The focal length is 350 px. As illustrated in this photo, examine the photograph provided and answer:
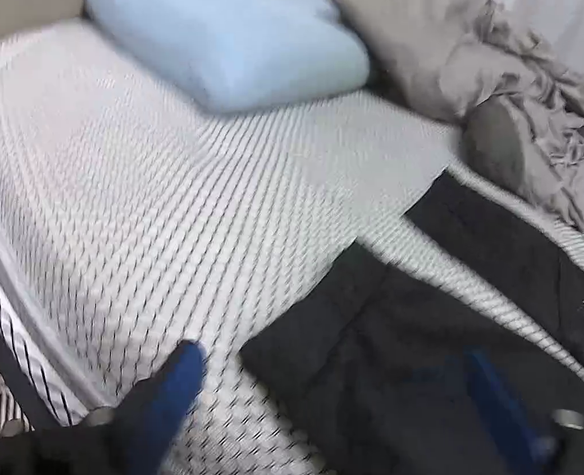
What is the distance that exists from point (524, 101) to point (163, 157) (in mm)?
606

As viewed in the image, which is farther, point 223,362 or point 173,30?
point 173,30

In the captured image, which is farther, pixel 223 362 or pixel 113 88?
pixel 113 88

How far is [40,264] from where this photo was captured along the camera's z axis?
0.566ft

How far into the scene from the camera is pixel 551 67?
541mm

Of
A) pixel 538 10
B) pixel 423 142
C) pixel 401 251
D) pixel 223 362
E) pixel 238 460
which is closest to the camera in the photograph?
pixel 238 460

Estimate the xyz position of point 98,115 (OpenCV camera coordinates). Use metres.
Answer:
(-0.184, -0.114, 0.282)

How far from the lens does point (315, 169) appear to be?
344 millimetres

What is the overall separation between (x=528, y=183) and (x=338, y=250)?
1.235 ft

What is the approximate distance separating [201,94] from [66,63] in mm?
192

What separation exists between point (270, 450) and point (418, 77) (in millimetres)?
557

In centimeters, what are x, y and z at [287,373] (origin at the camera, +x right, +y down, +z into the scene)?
(-0.4, 6.8, 16.8)

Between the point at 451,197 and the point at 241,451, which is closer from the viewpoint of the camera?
the point at 241,451

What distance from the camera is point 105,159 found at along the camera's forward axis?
246mm

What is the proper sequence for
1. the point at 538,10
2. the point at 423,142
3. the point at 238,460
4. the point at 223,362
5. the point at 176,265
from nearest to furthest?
the point at 238,460, the point at 223,362, the point at 176,265, the point at 423,142, the point at 538,10

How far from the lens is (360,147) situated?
41.9cm

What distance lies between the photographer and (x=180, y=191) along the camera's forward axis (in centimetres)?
25.2

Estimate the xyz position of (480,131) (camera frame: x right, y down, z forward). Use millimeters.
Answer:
(289, -170, 477)

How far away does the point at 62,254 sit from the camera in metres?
0.180

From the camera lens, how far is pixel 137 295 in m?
0.181

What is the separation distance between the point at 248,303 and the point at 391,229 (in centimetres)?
16.1

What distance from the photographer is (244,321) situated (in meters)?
0.192

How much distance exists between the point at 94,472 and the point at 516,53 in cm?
82.0
